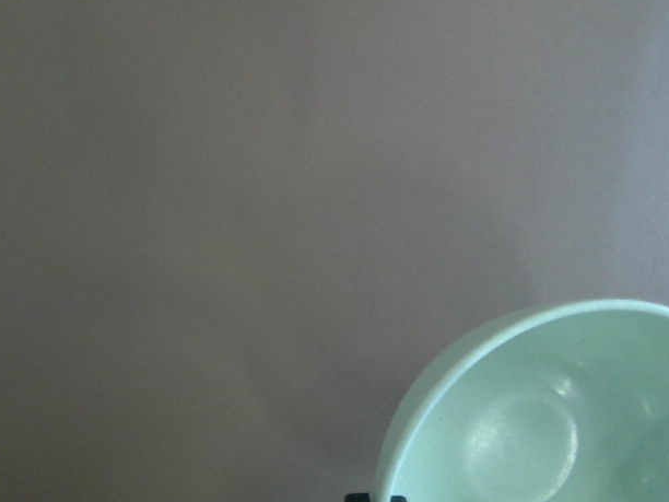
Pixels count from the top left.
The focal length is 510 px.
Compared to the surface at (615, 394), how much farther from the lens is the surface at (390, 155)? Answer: About 50 mm.
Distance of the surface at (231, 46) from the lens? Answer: The depth is 229 mm.
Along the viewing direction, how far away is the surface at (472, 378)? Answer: About 189 mm from the camera.
